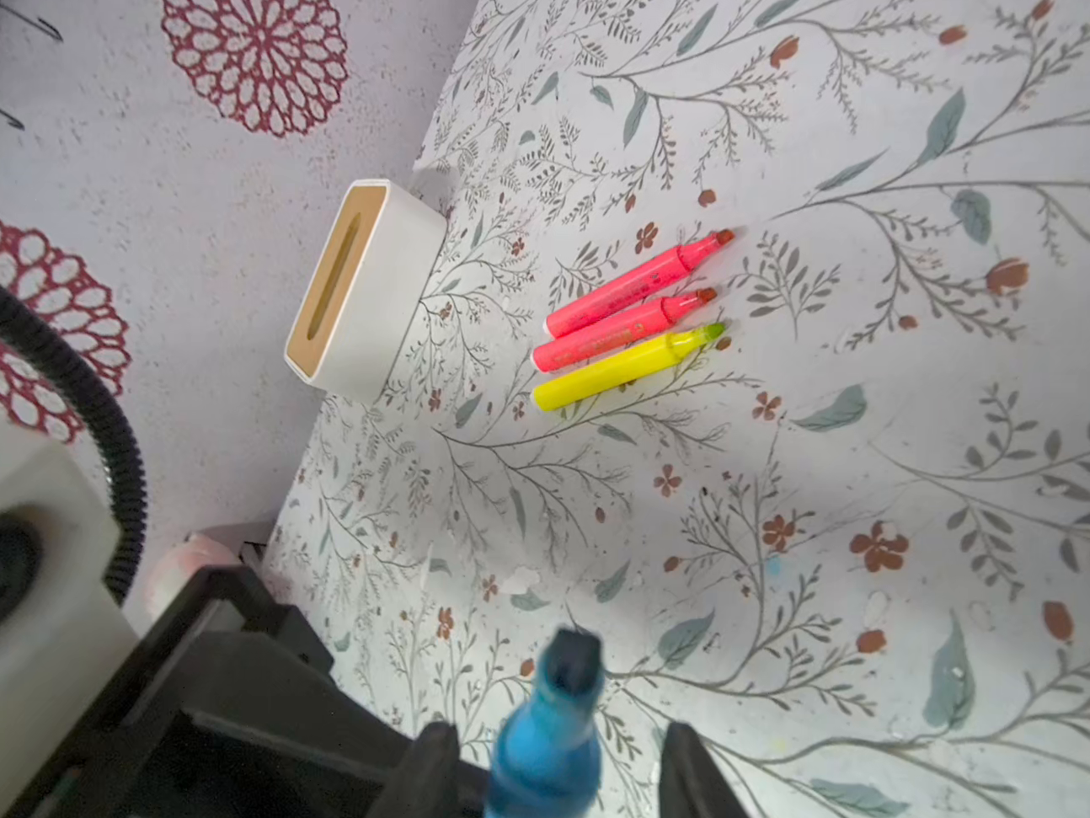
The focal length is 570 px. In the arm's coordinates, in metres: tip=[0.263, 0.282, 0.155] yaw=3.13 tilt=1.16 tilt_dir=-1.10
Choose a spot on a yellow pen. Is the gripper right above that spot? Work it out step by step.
Yellow pen: pixel (617, 369)
Where the gripper would land: (866, 747)
Error right in the image ≈ -0.075 m
Error up in the image ≈ 0.161 m
Image right, in the arm's axes = (cos(yaw), sin(yaw)) = (cos(3.13), sin(3.13)) = (-1.000, 0.012)
Image up, in the arm's axes = (-sin(yaw), cos(yaw)) = (-0.012, -1.000)
Move = error right · image right + error up · image up = -0.075 · (-1.000, 0.012) + 0.161 · (-0.012, -1.000) = (0.073, -0.162) m
Goal = tip + move = (0.263, 0.282) + (0.073, -0.162) = (0.336, 0.120) m
Distance to move = √(0.073² + (-0.162)²) = 0.178 m
Lined up (within 0.02 m)? 0.178 ≥ 0.02, so no
